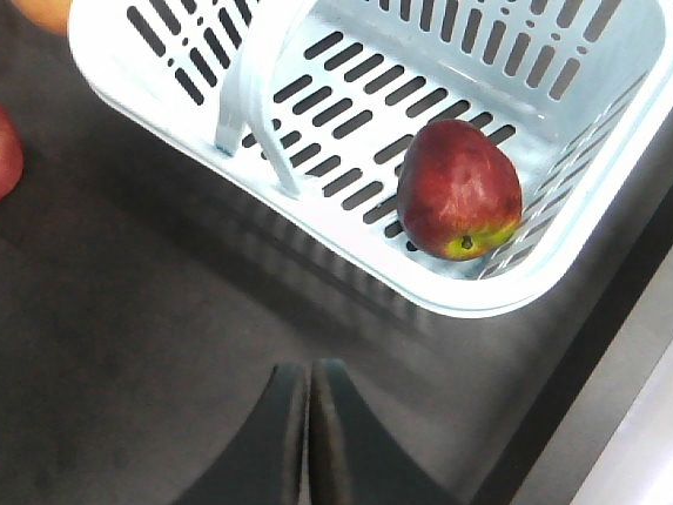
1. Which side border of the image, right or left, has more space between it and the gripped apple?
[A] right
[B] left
B
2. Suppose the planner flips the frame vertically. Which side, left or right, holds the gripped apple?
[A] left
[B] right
B
